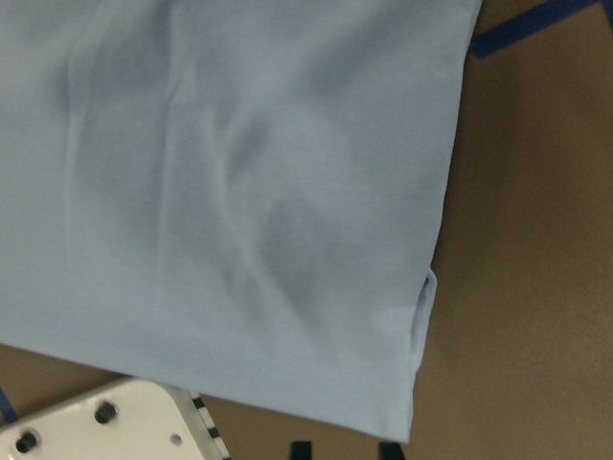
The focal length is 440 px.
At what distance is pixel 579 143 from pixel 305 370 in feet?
0.586

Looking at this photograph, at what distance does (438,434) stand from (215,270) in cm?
15.2

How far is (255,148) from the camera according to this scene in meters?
0.227

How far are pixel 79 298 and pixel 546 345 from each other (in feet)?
0.861

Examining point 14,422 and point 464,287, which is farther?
point 14,422

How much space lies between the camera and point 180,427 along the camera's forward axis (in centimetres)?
27.0

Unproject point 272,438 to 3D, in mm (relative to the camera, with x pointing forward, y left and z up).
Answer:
(261, 21, -124)

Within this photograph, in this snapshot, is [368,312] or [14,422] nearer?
[368,312]

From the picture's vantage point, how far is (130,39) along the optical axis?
0.229m

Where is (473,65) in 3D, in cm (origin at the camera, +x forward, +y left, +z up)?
(20.5, -7.7, 7.5)

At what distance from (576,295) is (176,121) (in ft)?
0.724

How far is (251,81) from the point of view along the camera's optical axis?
0.221 m

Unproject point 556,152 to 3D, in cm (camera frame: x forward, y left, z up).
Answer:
(20.6, -11.6, 3.5)

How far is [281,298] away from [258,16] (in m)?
0.144

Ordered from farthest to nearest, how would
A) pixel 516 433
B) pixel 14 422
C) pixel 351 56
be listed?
pixel 14 422 → pixel 516 433 → pixel 351 56

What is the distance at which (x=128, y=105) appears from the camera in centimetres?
24.0

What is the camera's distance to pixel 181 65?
0.747ft

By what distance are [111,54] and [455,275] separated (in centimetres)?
21.3

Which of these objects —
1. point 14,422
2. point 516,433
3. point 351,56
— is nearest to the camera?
point 351,56

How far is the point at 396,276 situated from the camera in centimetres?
22.9

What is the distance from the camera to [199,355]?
25.8cm

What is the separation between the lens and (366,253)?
22.9 cm
